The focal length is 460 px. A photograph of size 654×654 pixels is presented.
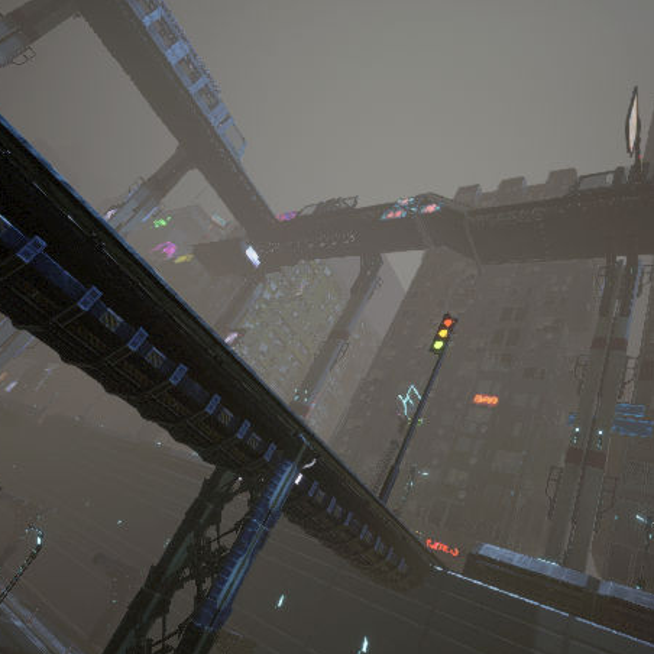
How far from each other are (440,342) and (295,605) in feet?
55.5

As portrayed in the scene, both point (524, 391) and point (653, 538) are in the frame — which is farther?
point (524, 391)

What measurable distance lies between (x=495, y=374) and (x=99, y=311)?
120ft

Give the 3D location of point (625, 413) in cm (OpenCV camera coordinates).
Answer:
(1950, 565, 2839)

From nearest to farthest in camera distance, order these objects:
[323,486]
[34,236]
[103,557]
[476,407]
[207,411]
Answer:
[34,236], [207,411], [323,486], [103,557], [476,407]

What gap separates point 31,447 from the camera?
53.4 m

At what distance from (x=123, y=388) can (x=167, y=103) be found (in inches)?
1759

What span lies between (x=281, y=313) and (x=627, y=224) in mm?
57068

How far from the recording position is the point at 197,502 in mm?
15255

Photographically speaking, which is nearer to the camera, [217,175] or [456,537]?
[456,537]

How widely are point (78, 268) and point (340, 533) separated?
510 inches

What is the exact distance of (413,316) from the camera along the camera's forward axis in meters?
51.8

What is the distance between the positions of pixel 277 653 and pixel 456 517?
16.4m

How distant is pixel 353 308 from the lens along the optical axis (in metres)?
48.5

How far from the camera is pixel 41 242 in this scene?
31.4ft

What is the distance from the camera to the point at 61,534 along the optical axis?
39972 mm

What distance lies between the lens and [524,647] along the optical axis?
1829 cm

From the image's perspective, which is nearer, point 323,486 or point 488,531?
point 323,486

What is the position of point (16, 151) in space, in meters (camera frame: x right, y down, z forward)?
(-5.62, -3.14, 9.25)

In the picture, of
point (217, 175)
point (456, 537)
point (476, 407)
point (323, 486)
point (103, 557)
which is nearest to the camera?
point (323, 486)

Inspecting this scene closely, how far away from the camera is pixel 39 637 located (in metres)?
26.3

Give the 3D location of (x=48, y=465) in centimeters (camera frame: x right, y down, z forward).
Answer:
(-2851, 1449, 4884)

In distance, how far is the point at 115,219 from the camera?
48.5m
